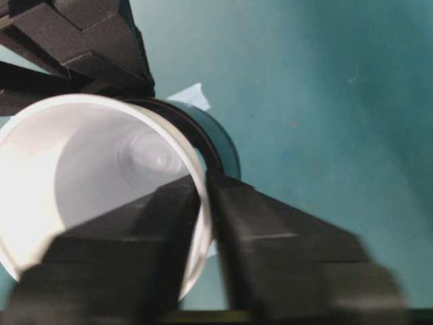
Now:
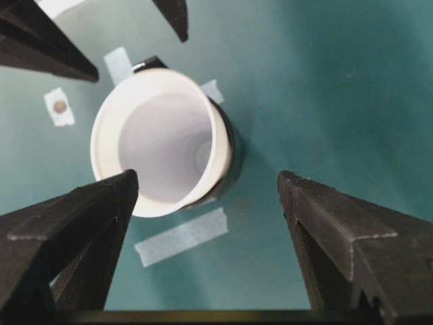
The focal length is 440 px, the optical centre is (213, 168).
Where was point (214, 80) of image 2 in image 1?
[198, 84]
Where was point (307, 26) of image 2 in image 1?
[304, 19]
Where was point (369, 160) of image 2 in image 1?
[370, 176]
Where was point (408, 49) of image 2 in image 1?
[419, 49]
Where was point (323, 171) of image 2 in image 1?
[320, 187]
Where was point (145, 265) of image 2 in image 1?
hidden
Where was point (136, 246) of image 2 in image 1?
hidden
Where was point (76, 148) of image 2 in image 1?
hidden
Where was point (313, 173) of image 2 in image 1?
[309, 190]
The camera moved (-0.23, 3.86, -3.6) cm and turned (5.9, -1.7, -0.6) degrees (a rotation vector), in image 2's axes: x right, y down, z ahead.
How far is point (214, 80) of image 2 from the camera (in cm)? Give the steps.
Match in image 1: (198, 84)
Lens distortion: small
With the camera's turn undone = (198, 84) rotated by (-5.9, 1.7, 0.6) degrees = (212, 130)
Shift in y = 130 - 80 = 50 px
Pixels from centre = 130 - 168 = -38 px
Depth = (focal length * move down - pixels from centre * move ahead) / shift = (440 * 3.86 - (-38) * (-3.6)) / 50 = (1698.4 - 136.8) / 50 = 1561.6 / 50 = 31.2 cm
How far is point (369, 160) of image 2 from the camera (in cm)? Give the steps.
Match in image 1: (370, 176)
Lens distortion: small
With the camera's turn undone = (370, 176) rotated by (-5.9, 1.7, 0.6) degrees = (386, 224)
Shift in y = 224 - 160 = 64 px
Pixels from centre = 224 - 168 = 56 px
Depth = (focal length * move down - pixels from centre * move ahead) / shift = (440 * 3.86 - 56 * (-3.6)) / 64 = (1698.4 - (-201.6)) / 64 = 1900 / 64 = 29.7 cm
